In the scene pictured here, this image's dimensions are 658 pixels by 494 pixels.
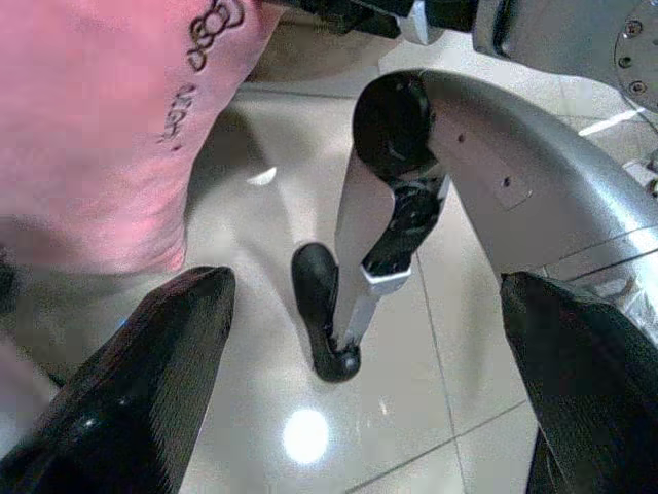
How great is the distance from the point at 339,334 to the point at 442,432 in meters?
0.29

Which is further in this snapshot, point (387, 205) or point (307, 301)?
point (307, 301)

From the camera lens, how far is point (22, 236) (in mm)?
320

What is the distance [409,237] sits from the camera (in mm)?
393

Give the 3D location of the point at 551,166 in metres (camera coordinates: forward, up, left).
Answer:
(0.229, 0.044, -0.120)

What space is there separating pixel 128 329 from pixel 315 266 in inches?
21.91

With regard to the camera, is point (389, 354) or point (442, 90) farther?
point (389, 354)

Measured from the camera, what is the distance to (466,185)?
0.943ft

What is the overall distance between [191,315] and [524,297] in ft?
0.23

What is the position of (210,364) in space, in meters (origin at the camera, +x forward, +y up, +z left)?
(0.089, -0.025, 0.026)

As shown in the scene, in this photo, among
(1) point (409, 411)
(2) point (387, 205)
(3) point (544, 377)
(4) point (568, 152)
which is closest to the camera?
(3) point (544, 377)

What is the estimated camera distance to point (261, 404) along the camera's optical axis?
58.9 cm

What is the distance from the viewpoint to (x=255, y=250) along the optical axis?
612mm

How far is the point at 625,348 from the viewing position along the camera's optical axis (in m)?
0.07

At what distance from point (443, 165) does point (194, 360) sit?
0.27 meters

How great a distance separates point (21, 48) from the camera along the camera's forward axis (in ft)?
0.65

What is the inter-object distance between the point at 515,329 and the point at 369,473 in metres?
0.64

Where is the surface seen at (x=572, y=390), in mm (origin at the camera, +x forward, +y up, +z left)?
(75, -26, -43)

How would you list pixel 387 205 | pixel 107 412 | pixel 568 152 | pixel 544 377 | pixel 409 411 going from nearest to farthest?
pixel 107 412 → pixel 544 377 → pixel 568 152 → pixel 387 205 → pixel 409 411

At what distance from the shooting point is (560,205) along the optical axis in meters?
0.22

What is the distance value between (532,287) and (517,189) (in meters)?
0.17

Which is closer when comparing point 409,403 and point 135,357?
point 135,357

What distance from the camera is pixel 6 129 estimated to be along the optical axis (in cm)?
23.4
